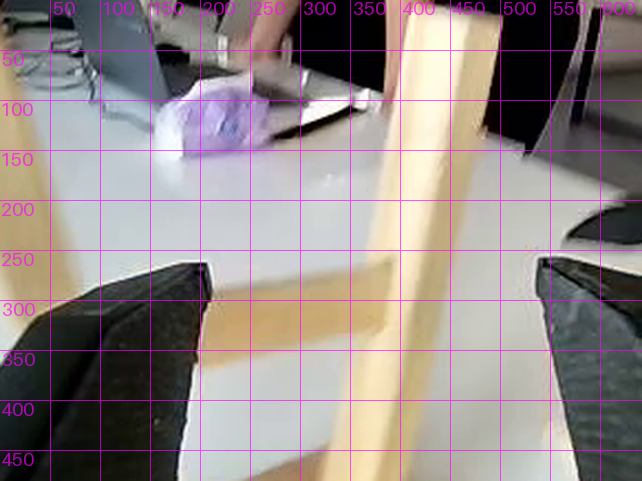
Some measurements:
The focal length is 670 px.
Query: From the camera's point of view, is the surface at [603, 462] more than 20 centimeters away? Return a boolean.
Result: false
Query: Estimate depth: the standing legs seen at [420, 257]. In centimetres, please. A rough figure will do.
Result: The depth is 25 centimeters.
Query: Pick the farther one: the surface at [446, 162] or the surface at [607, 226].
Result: The surface at [607, 226] is further away.
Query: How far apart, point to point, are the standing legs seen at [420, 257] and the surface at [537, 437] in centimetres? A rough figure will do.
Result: roughly 19 centimeters
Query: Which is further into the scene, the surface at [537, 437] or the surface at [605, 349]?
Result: I'd go with the surface at [537, 437].
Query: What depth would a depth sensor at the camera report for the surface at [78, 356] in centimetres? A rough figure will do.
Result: 7 centimeters.
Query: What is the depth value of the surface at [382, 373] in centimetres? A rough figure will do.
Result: Its depth is about 27 centimeters.
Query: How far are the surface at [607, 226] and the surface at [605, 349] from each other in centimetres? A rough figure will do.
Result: Looks like 33 centimeters.
